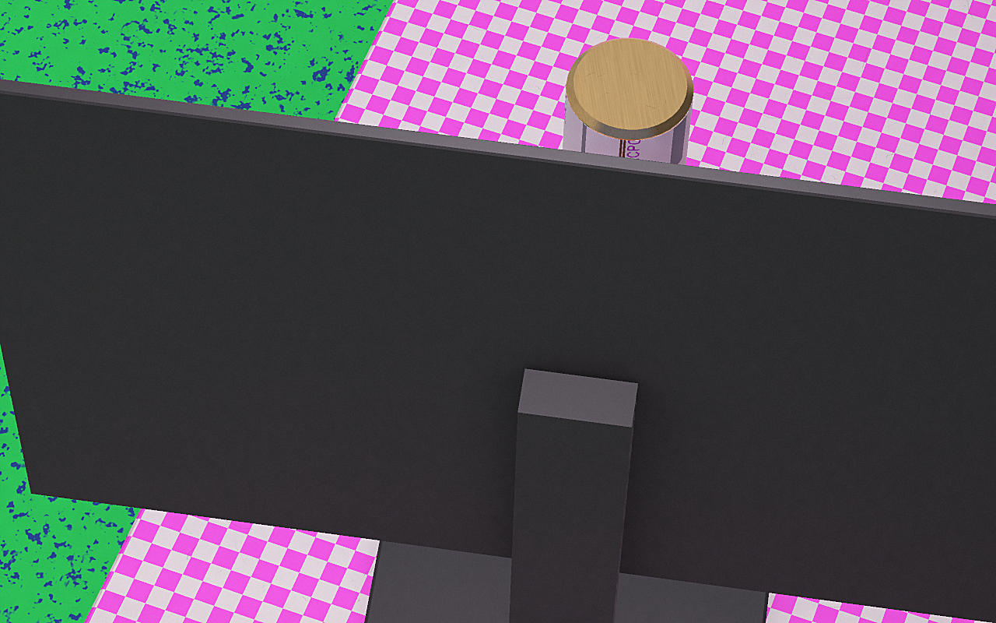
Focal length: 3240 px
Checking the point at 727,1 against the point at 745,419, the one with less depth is the point at 745,419.
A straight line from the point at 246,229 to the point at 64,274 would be 0.11 m long.
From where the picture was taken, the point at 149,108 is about 1.44 m away.
